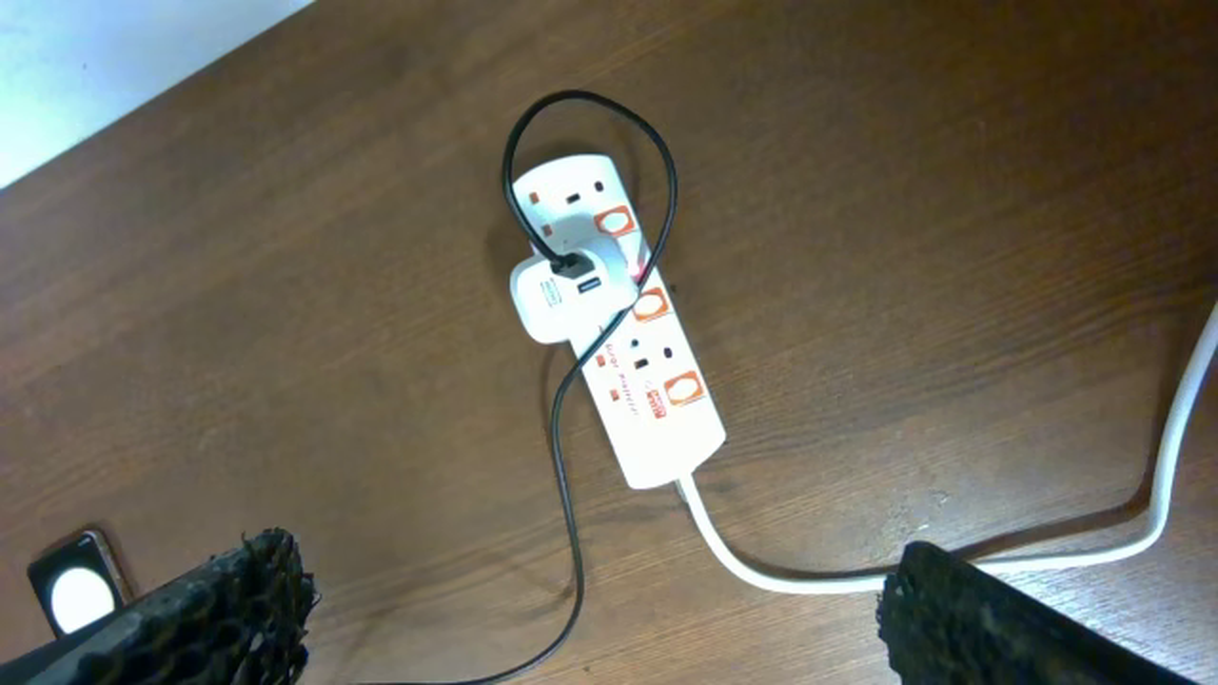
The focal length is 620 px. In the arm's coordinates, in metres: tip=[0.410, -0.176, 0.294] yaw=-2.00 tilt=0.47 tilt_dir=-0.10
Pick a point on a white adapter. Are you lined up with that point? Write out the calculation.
White adapter: pixel (644, 379)
Going straight down, the gripper lands at: (681, 409)
Offset right in the picture ≈ -0.022 m
Offset up in the picture ≈ 0.017 m
Picture right, in the arm's axes = (cos(yaw), sin(yaw)) = (cos(-2.00), sin(-2.00)) = (-0.416, -0.909)
Picture up, in the arm's axes = (-sin(yaw), cos(yaw)) = (0.909, -0.416)
Move = offset right × picture right + offset up × picture up = -0.022 × (-0.416, -0.909) + 0.017 × (0.909, -0.416) = (0.025, 0.013) m
Target = tip + move = (0.410, -0.176) + (0.025, 0.013) = (0.435, -0.163) m
Length of the move = √(0.025² + 0.013²) = 0.028 m
Lined up (within 0.02 m)? 0.028 ≥ 0.02, so no
